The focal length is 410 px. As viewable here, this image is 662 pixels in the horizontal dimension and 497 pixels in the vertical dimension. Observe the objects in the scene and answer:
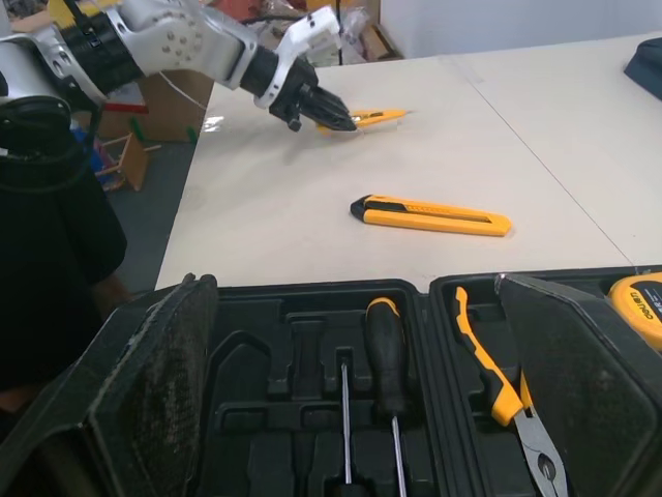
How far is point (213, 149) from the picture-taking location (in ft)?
1.65

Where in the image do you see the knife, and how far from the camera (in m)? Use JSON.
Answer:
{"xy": [431, 216], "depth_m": 0.374}

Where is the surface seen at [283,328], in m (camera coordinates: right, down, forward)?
(-0.033, 0.054, 0.284)

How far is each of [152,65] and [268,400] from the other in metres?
0.31

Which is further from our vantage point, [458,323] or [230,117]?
[230,117]

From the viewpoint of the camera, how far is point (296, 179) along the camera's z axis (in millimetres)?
443

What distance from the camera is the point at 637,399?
0.06 meters

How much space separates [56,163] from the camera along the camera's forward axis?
341 millimetres

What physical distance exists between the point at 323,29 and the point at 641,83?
0.46 m

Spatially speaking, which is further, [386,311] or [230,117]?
[230,117]

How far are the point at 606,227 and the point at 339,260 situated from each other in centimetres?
24.5

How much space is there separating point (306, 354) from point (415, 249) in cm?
14.3

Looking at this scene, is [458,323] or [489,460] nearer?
[489,460]

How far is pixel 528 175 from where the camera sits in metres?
0.43

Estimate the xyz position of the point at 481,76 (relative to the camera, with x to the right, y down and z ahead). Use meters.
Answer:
(0.230, -0.269, 0.619)

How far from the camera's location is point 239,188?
43.7 centimetres

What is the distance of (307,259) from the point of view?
0.36m

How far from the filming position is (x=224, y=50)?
38.2 cm
